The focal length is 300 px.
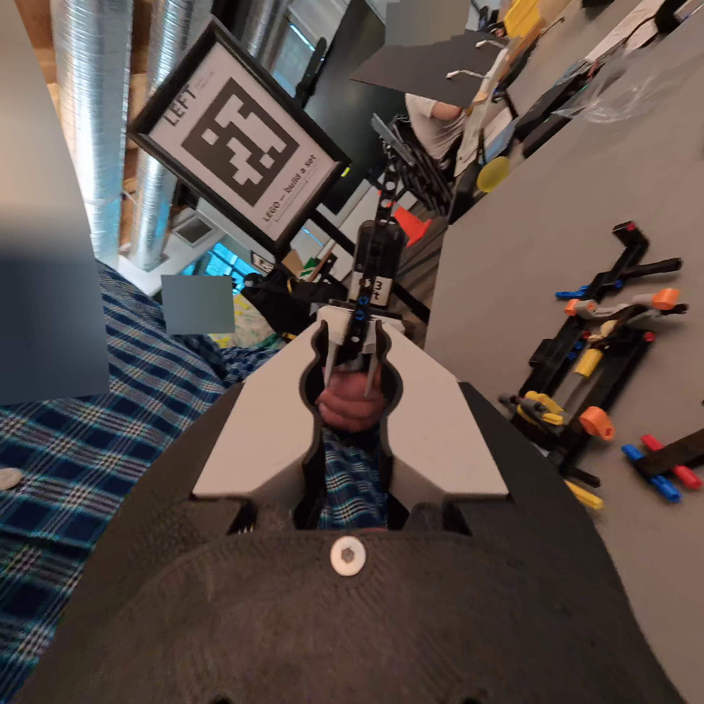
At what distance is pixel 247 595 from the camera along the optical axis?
0.147ft

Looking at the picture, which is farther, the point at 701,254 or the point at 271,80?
the point at 271,80

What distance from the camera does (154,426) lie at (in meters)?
0.186

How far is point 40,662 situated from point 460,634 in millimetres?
60

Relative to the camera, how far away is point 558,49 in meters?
0.774

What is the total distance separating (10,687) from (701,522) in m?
0.248

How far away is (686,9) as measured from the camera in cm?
36.8

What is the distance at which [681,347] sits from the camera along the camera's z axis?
5.63 inches

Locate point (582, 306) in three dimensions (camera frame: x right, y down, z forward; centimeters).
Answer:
(14.2, -2.8, 18.3)

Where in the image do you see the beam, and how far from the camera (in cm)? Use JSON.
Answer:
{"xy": [384, 198], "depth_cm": 16.7}

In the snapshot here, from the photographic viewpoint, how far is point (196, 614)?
0.043 metres

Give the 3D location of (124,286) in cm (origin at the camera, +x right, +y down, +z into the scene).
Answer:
(-21.7, -6.2, 28.1)

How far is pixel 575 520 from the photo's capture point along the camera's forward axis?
5.9cm

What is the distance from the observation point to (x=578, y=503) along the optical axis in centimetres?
6.2

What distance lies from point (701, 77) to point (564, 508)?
0.409 metres

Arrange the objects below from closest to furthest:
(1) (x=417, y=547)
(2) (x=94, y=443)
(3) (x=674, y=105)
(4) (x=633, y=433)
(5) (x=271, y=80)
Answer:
1. (1) (x=417, y=547)
2. (4) (x=633, y=433)
3. (2) (x=94, y=443)
4. (3) (x=674, y=105)
5. (5) (x=271, y=80)

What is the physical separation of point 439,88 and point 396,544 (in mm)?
903

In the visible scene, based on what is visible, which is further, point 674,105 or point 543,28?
point 543,28
